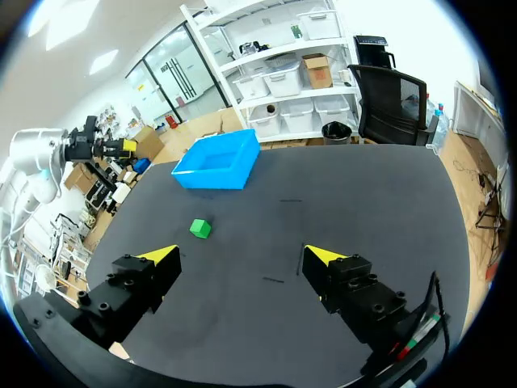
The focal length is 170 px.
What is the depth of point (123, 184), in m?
2.320
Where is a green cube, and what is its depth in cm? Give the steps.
Location: (199, 229)
Edges: (191, 223), (210, 233)
Apparent size = √((210 - 191)² + (233 - 223)²) = 21 px
Real size ≈ 4.6 cm
Distance from the camera = focal length · real size / apparent size = 170 · 4.6 / 21 = 37.2 cm
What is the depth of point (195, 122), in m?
3.343
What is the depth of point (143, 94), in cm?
339.7
